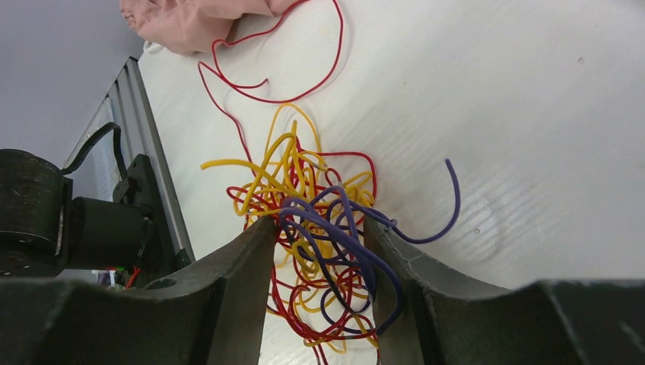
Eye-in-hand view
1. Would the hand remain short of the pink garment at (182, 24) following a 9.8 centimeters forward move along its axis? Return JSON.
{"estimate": true}
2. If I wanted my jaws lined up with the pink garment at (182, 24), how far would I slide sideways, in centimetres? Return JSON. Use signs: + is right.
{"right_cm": -11.9}
